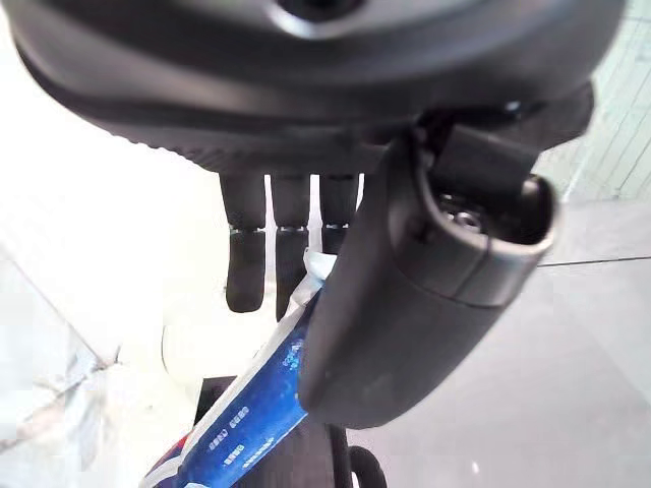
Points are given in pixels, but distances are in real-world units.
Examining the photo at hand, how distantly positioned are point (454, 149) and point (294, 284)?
0.11 metres

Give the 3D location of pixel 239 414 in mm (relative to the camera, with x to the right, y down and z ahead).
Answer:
(-32, 59, 113)

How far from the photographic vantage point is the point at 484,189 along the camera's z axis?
5.3cm

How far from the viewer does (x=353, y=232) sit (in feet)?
0.21

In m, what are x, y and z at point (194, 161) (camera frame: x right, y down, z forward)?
(-0.031, -0.022, 0.072)

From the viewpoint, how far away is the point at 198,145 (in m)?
0.06

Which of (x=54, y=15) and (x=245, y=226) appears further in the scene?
(x=245, y=226)

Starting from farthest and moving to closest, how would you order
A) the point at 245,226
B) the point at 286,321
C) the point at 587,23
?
the point at 245,226 → the point at 286,321 → the point at 587,23

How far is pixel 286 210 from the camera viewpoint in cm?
14.3

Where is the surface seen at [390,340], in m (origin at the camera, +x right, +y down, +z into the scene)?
(0.013, 0.017, 0.062)

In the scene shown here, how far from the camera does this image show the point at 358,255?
0.06 m

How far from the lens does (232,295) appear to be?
0.15 m

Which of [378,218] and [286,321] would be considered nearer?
[378,218]

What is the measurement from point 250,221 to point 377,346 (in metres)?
0.10

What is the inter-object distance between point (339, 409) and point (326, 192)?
87 millimetres

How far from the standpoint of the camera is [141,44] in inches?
1.60

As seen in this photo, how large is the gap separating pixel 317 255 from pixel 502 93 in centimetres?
8.2

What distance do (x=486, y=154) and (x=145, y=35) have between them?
5.2 centimetres

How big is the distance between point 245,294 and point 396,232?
118mm

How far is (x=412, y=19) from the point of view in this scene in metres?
0.04

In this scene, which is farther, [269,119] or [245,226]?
[245,226]

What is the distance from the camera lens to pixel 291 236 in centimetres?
14.8

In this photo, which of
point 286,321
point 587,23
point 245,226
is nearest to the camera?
point 587,23
